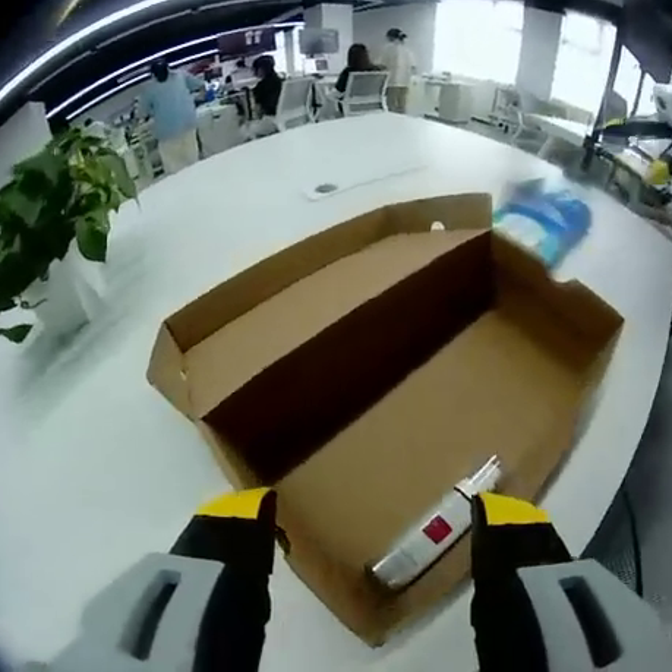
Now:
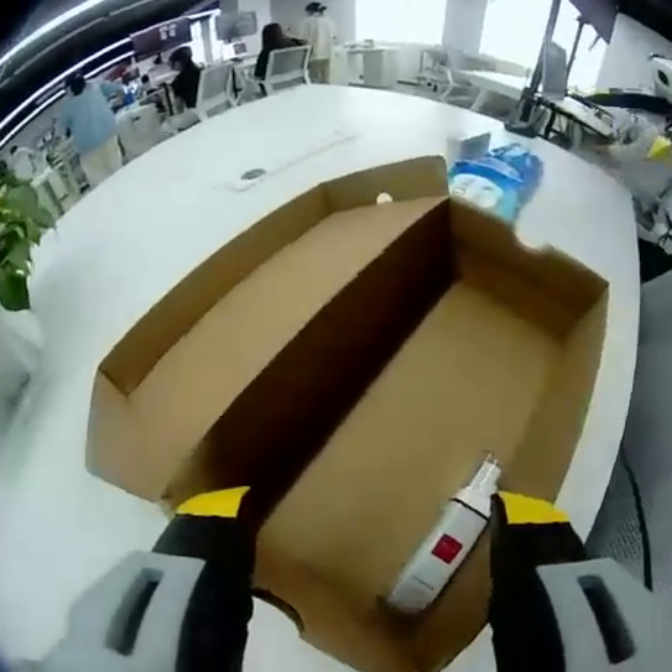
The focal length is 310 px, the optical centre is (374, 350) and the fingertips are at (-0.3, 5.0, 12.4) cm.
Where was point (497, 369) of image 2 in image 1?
[514, 388]
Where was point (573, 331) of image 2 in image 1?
[589, 362]
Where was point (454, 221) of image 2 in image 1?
[494, 253]
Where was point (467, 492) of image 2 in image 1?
[468, 484]
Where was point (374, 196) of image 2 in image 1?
[429, 224]
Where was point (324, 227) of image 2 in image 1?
[382, 245]
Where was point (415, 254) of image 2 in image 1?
[455, 276]
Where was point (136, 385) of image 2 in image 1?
[192, 346]
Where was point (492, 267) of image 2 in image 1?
[523, 297]
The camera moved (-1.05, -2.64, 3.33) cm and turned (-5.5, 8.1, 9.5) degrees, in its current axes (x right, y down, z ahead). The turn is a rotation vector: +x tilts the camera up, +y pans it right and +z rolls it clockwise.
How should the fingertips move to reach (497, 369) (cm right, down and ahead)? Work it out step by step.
In image 1: (514, 388)
Lens distortion: too large to triangulate
Estimated depth ≈ 24.6 cm
Right of the camera ≈ 10.3 cm
Down from the camera ≈ 1.6 cm
Offset = (right, down, depth) - fingertips = (10.3, 1.6, 24.6) - (-0.3, 5.0, 12.4) = (10.6, -3.4, 12.2) cm
Between the fingers? no
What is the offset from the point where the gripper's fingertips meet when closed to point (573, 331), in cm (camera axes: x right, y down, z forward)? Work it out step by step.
In image 1: (589, 362)
Lens distortion: too large to triangulate
Estimated depth ≈ 23.7 cm
Right of the camera ≈ 17.9 cm
Down from the camera ≈ -1.7 cm
Offset = (right, down, depth) - fingertips = (17.9, -1.7, 23.7) - (-0.3, 5.0, 12.4) = (18.2, -6.7, 11.3) cm
Between the fingers? no
